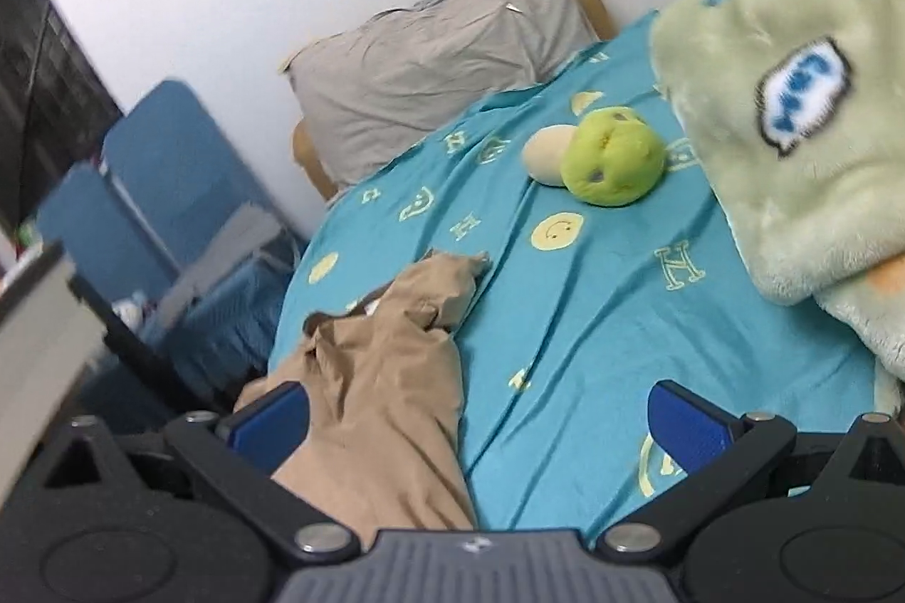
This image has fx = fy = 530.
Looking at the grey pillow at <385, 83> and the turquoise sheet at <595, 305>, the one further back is the grey pillow.
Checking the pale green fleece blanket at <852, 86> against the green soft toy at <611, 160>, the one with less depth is the pale green fleece blanket.
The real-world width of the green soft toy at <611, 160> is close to 10.9 centimetres.
